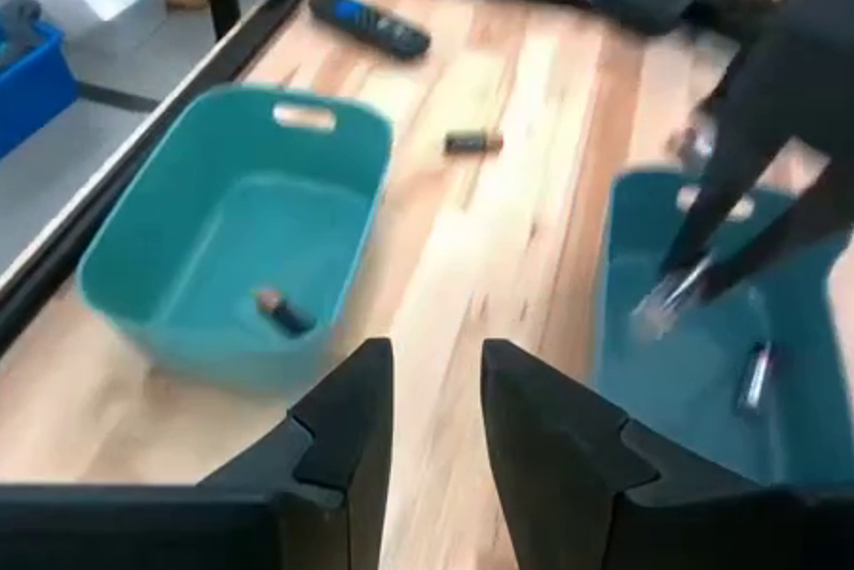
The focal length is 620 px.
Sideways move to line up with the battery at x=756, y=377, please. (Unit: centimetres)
right: 22.3
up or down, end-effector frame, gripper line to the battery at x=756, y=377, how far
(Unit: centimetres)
down: 14.3
